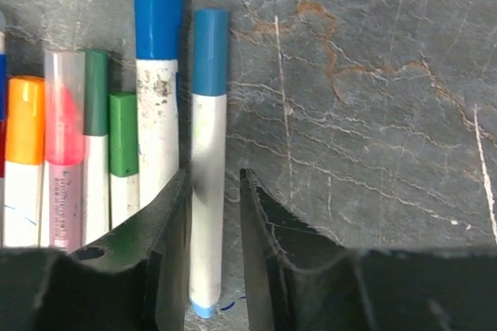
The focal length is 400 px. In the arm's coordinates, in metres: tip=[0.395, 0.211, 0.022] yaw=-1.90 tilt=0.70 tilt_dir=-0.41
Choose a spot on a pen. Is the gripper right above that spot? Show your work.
Pen: at (207, 149)
Where the gripper would land: (215, 175)
Offset right in the image ≈ -0.003 m
Offset up in the image ≈ 0.011 m
Image right, in the arm's axes = (cos(yaw), sin(yaw)) = (cos(-1.90), sin(-1.90)) = (-0.323, -0.946)
Image up, in the arm's axes = (-sin(yaw), cos(yaw)) = (0.946, -0.323)
Move = offset right * image right + offset up * image up = -0.003 * (-0.323, -0.946) + 0.011 * (0.946, -0.323) = (0.011, -0.001) m
New position = tip + move = (0.395, 0.211) + (0.011, -0.001) = (0.406, 0.210) m
Distance to move = sqrt(0.011^2 + (-0.001)^2) = 0.011 m
Lined up (within 0.02 m)? 0.011 < 0.02, so yes
